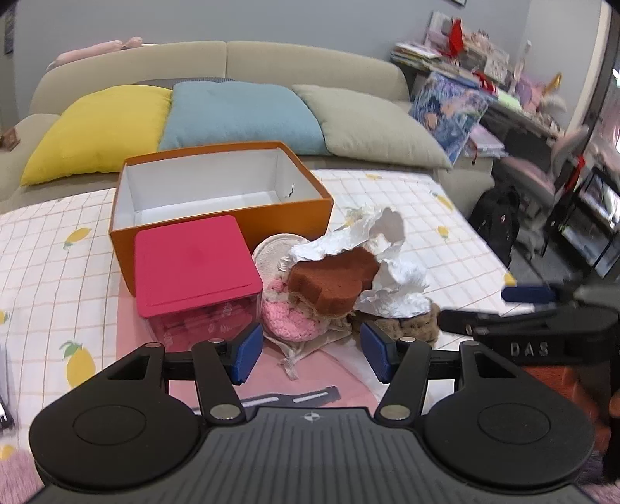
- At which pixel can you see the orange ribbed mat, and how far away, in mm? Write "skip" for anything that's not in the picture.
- skip
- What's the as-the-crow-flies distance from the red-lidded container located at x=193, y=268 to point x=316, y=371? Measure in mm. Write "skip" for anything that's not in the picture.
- It comes to 180 mm.
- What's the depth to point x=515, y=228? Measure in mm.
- Close to 956 mm.
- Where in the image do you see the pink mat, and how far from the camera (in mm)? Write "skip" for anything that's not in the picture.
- x=337, y=373, 322 mm
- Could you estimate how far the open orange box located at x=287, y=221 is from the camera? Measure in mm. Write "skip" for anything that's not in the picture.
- 363 mm from the camera.
